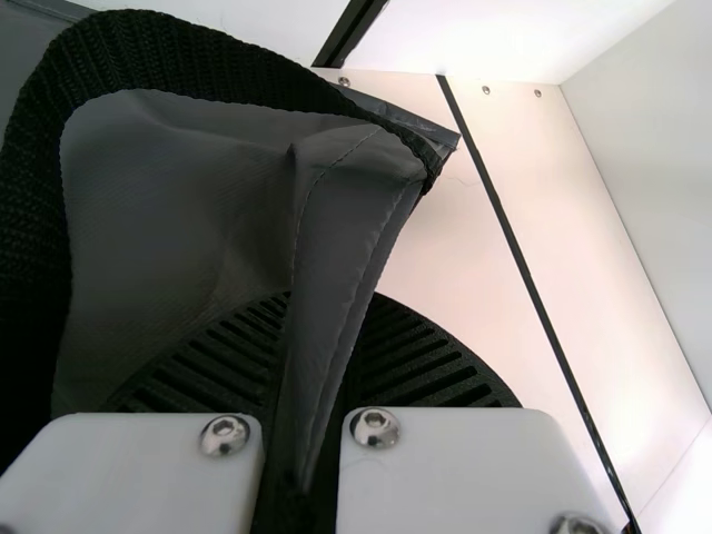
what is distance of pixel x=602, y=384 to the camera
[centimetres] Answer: 54.3 centimetres.
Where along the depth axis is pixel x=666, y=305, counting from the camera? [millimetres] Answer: 678 millimetres.
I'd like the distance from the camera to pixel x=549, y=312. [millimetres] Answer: 529 millimetres.
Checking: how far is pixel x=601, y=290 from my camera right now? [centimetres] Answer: 60.5 centimetres.
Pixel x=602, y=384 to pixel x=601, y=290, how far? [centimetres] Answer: 13.4 centimetres.
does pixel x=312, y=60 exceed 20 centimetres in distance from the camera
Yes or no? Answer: Yes.
